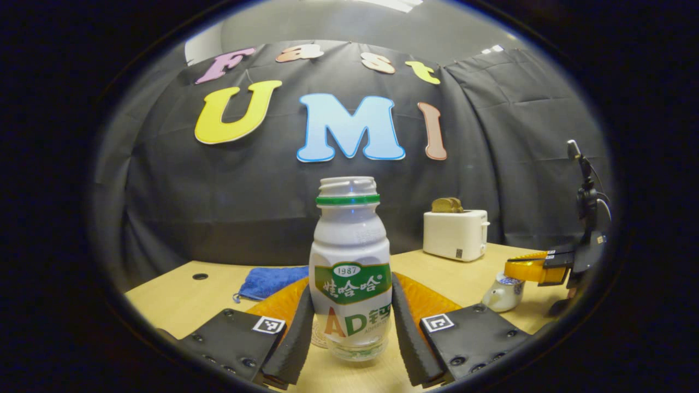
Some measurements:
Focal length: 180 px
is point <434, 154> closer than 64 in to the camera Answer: Yep.
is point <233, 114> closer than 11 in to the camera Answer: Nope.
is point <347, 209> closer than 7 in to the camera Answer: Yep.
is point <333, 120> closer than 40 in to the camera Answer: Yep.
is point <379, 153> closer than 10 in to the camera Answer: Nope.
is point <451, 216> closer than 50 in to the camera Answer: Yep.
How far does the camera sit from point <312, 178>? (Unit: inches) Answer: About 21.0 in.
